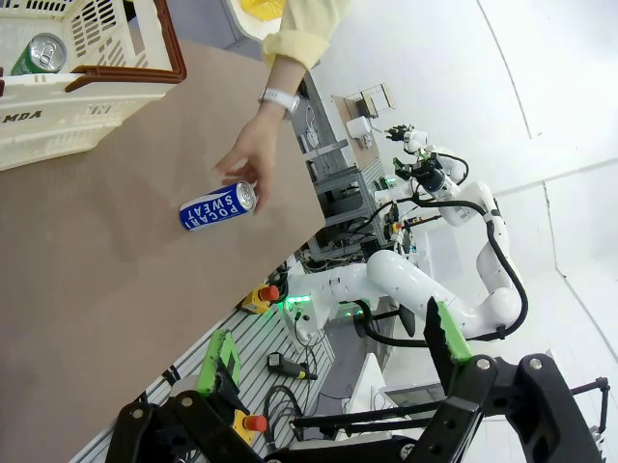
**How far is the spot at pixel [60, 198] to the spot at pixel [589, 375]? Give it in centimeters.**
about 367.7 centimeters

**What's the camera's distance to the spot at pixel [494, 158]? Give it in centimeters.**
about 404.6 centimeters

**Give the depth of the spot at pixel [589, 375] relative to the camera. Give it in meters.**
about 2.337 meters

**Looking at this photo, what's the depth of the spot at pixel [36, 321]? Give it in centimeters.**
about 30.5 centimeters

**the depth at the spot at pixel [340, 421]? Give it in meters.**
about 0.725 meters

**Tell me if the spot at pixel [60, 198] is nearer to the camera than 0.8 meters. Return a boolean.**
true

